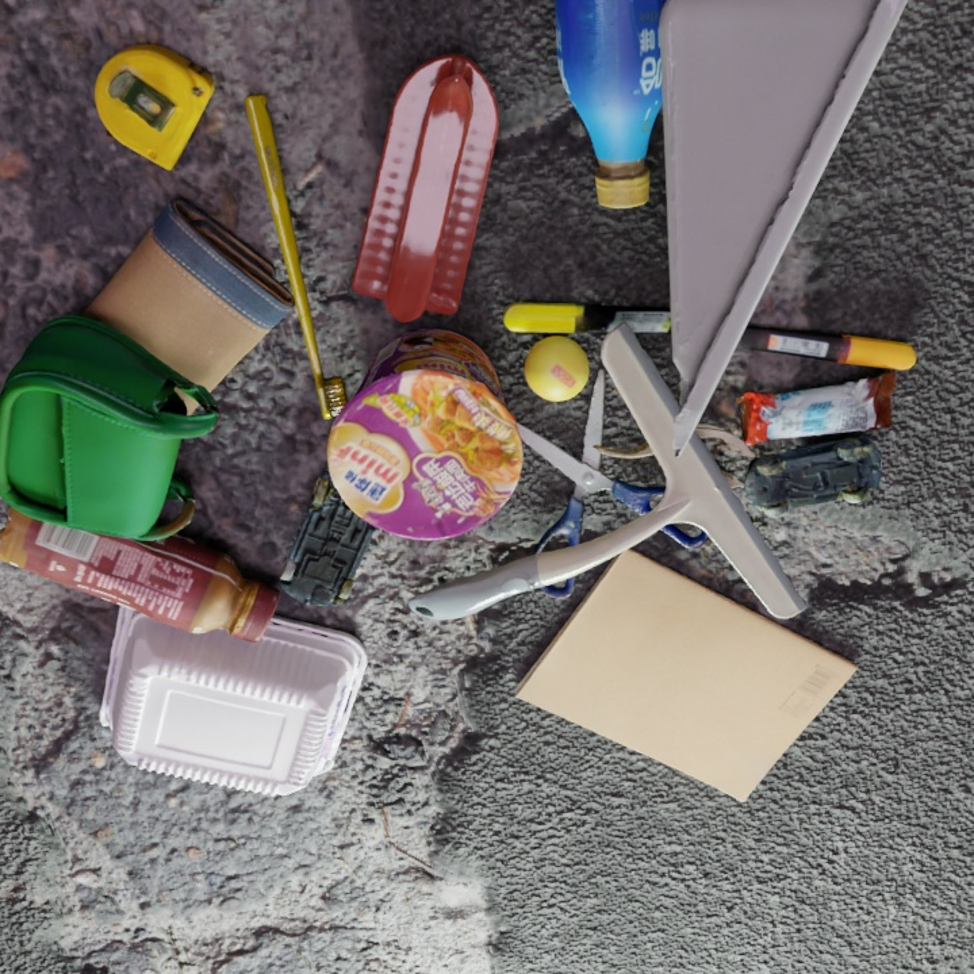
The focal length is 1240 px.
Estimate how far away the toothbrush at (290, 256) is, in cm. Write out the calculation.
Edges: (254, 94), (337, 413)
Physical span across the line of sight ≈ 19.2 cm
Span in pixels = √((337 − 254)² + (413 − 94)²) = 330 px
Distance from the camera = focal length × physical span / span in pixels = 1240 × 19.2 / 330 = 72.1 cm
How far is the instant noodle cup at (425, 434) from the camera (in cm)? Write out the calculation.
Edges: (425, 329), (425, 540)
Physical span across the line of sight ≈ 12.8 cm
Span in pixels = 540 − 329 = 211 px
Distance from the camera = focal length × physical span / span in pixels = 1240 × 12.8 / 211 = 75.2 cm
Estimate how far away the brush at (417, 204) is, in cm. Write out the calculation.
Edges: (461, 55), (399, 321)
Physical span across the line of sight ≈ 15.2 cm
Span in pixels = √((461 − 399)² + (321 − 55)²) = 273 px
Distance from the camera = focal length × physical span / span in pixels = 1240 × 15.2 / 273 = 69.0 cm
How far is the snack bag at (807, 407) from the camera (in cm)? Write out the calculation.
Edges: (741, 420), (891, 399)
Physical span across the line of sight ≈ 9.8 cm
Span in pixels = √((891 − 741)² + (420 − 399)²) = 151 px
Distance from the camera = focal length × physical span / span in pixels = 1240 × 9.8 / 151 = 80.5 cm
